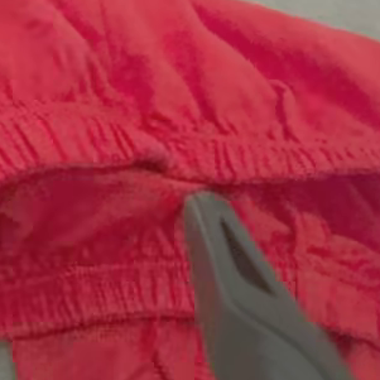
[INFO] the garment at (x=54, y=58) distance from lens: 6.0 in
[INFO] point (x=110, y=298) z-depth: 6.5 in
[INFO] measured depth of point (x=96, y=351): 6.4 in
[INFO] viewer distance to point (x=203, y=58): 7.0 in
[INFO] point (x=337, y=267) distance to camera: 7.4 in
